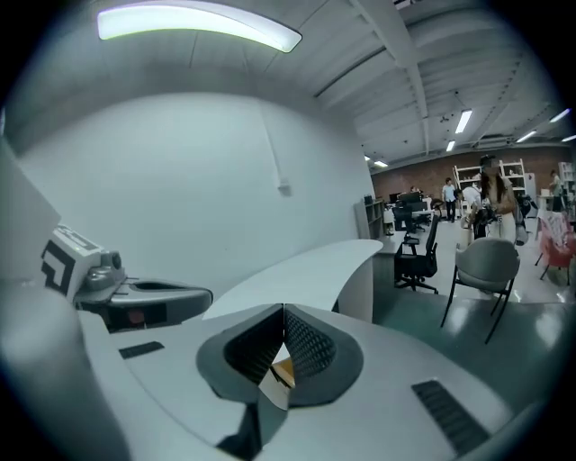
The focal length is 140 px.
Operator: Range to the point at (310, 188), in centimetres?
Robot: Roughly 118.6 cm
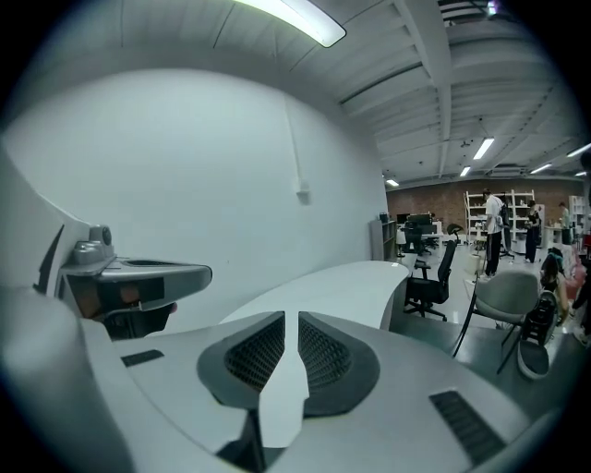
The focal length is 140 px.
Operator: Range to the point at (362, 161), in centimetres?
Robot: Roughly 147.8 cm
